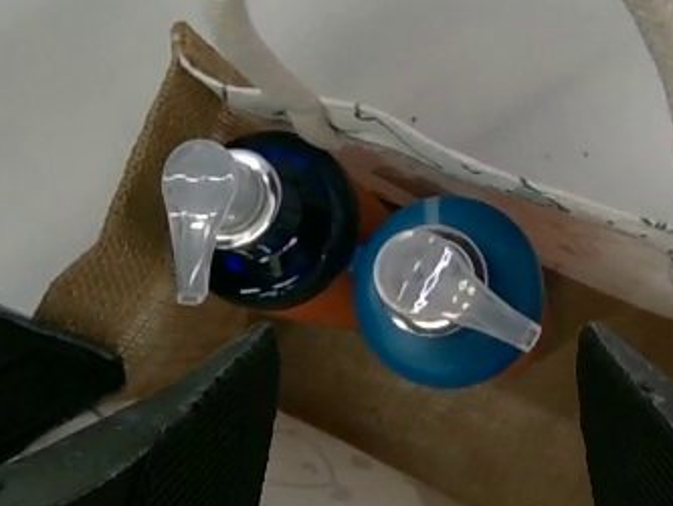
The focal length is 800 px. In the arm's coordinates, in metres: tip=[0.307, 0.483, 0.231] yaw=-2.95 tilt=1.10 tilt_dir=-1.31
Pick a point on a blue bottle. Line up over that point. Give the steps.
Blue bottle: pixel (447, 274)
Spot straight below the gripper: (458, 360)
Gap right in the image ~ 0.000 m
Gap up in the image ~ 0.019 m
Image right, in the arm's axes = (cos(yaw), sin(yaw)) = (cos(-2.95), sin(-2.95)) = (-0.982, -0.190)
Image up, in the arm's axes = (-sin(yaw), cos(yaw)) = (0.190, -0.982)
Move = gap right * image right + gap up * image up = 0.000 * (-0.982, -0.190) + 0.019 * (0.190, -0.982) = (0.004, -0.019) m
New position = tip + move = (0.307, 0.483) + (0.004, -0.019) = (0.311, 0.464) m
Length of the move = sqrt(0.004**2 + (-0.019)**2) = 0.019 m
Lined up already (within 0.02 m)? 0.019 < 0.02, so yes
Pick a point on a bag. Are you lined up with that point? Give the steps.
Bag: pixel (496, 446)
Spot straight below the gripper: (458, 360)
Gap right in the image ~ 0.004 m
Gap up in the image ~ -0.028 m
Image right, in the arm's axes = (cos(yaw), sin(yaw)) = (cos(-2.95), sin(-2.95)) = (-0.982, -0.190)
Image up, in the arm's axes = (-sin(yaw), cos(yaw)) = (0.190, -0.982)
Move = gap right * image right + gap up * image up = 0.004 * (-0.982, -0.190) + (-0.028) * (0.190, -0.982) = (-0.009, 0.027) m
New position = tip + move = (0.307, 0.483) + (-0.009, 0.027) = (0.298, 0.510) m
Length of the move = sqrt((-0.009)**2 + 0.027**2) = 0.028 m
Lined up (within 0.02 m)? 0.028 >= 0.02, so no
